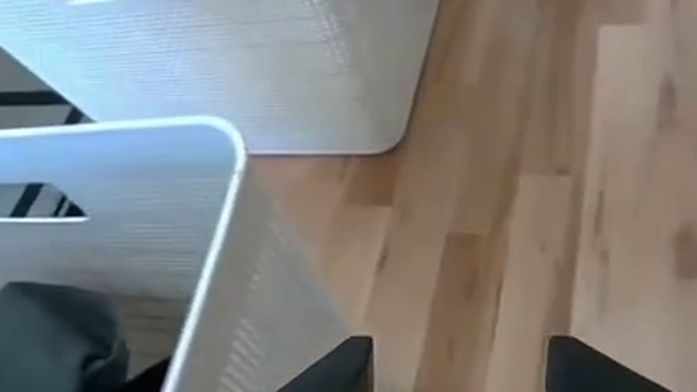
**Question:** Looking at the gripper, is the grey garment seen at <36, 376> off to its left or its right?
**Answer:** left

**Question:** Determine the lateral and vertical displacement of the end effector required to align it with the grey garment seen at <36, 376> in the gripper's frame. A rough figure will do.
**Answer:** left: 16 centimeters, then down: 7 centimeters

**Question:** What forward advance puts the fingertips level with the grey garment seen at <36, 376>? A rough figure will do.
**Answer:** 11 centimeters

